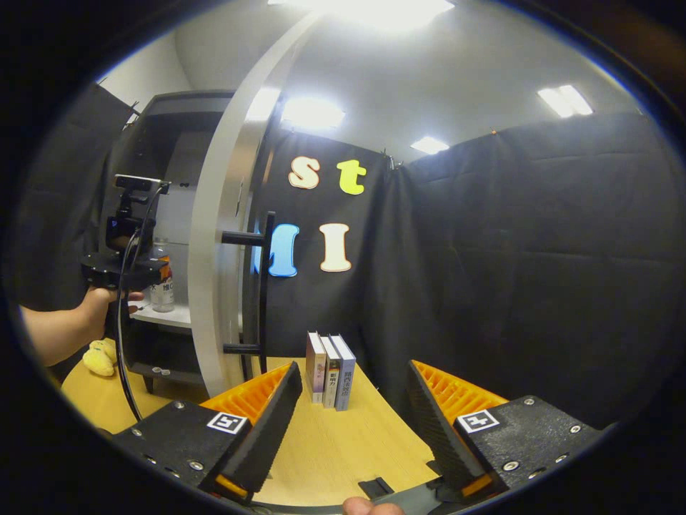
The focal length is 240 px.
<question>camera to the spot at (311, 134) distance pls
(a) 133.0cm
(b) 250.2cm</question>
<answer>(a) 133.0cm</answer>
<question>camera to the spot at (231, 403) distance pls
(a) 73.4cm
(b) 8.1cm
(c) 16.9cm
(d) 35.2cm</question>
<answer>(b) 8.1cm</answer>
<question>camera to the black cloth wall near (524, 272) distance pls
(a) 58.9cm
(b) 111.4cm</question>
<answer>(a) 58.9cm</answer>
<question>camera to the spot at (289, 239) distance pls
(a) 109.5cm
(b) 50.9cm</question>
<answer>(a) 109.5cm</answer>
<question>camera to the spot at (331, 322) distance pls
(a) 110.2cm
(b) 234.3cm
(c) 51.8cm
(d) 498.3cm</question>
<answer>(a) 110.2cm</answer>
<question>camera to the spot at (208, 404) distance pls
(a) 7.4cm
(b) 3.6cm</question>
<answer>(a) 7.4cm</answer>
